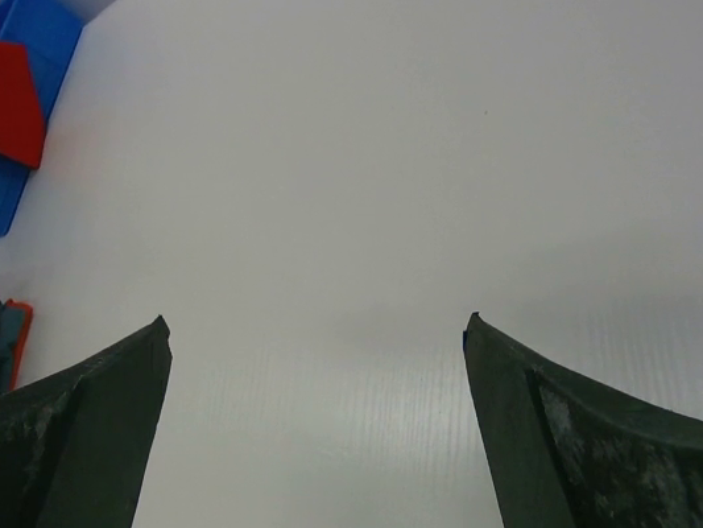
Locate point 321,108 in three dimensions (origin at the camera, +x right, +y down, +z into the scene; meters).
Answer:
(-0.021, -0.108, 0.362)

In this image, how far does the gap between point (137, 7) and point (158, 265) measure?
0.41 metres

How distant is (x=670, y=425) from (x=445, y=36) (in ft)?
0.96

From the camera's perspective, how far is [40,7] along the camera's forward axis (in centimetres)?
67.0

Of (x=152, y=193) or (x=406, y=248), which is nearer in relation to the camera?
(x=406, y=248)

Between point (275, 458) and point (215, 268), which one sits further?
point (215, 268)

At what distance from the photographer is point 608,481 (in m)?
0.07

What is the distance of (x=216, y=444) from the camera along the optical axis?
30.6 centimetres

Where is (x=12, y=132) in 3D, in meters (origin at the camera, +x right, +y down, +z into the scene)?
(-0.409, -0.159, 0.608)

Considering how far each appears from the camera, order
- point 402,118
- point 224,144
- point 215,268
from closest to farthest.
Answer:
point 402,118, point 215,268, point 224,144

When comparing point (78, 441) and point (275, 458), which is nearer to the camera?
point (78, 441)

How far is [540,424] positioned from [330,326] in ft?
0.65

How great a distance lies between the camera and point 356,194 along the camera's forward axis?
1.031ft

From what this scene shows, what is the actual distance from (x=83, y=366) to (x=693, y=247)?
21.6cm

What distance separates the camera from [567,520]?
0.09 metres

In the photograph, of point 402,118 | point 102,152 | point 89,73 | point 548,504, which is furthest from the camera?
point 89,73

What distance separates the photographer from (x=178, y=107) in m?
0.48

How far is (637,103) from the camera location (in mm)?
237

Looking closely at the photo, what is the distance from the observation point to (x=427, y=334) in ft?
0.84

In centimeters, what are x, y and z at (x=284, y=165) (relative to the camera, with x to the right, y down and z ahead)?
(-4.7, -6.9, 36.2)

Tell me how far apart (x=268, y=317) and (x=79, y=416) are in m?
0.22

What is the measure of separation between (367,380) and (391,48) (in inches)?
8.57

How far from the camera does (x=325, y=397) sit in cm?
27.5
